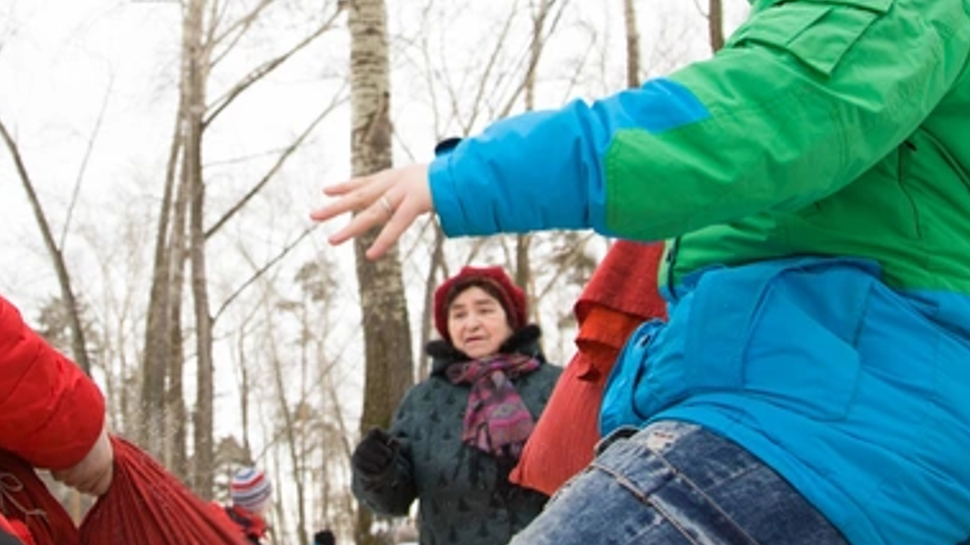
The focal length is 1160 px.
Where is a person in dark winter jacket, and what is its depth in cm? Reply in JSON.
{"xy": [464, 426], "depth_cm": 285.2}
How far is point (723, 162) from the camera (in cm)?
108.3
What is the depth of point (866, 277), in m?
1.223
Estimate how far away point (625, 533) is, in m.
1.135
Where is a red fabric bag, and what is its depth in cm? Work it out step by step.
Pixel: (592, 364)
Edges: (538, 489), (643, 244)
Size in the image = sqrt((643 - 538)**2 + (489 - 244)**2) = 267 px
Physical size ~ 38.9 cm
Distance from the camera = focal length * physical size / size in the image = 1160 * 38.9 / 267 = 169.0 cm
